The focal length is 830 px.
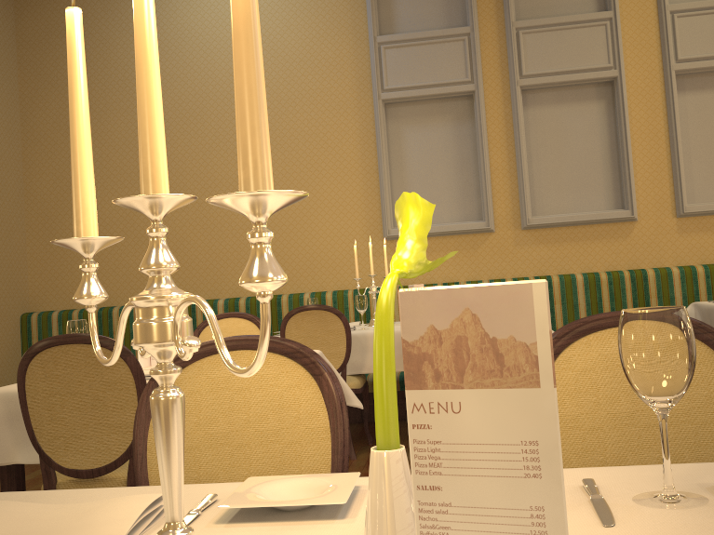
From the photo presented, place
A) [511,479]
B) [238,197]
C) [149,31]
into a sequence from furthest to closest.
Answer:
[149,31] → [511,479] → [238,197]

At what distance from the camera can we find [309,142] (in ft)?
23.8

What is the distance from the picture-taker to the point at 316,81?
23.8 feet

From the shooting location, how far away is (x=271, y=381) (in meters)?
1.65

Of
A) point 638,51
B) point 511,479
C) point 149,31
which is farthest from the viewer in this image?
point 638,51

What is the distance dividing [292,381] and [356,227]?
559cm

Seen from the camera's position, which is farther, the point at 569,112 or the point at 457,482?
the point at 569,112

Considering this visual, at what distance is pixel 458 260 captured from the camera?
279 inches

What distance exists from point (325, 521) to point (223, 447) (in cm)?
67

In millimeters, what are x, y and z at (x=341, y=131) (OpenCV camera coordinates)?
(-140, -1196, 7236)

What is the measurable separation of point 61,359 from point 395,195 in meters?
4.85

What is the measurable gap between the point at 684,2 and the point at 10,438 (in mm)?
6357

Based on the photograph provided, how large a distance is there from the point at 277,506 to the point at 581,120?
257 inches

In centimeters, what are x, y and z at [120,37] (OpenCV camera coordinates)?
(-216, -210, 749)

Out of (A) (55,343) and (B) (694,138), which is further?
(B) (694,138)

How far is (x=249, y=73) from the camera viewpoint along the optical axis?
555 millimetres

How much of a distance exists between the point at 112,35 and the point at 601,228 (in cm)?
470

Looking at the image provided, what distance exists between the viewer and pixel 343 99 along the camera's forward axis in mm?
7239

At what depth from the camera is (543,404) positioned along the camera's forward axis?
60cm

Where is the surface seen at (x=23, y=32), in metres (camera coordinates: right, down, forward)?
(-3.10, -2.19, 7.61)

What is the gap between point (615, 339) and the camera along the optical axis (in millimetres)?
1595

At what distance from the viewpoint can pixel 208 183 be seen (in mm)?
7374

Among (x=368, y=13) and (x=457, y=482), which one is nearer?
(x=457, y=482)
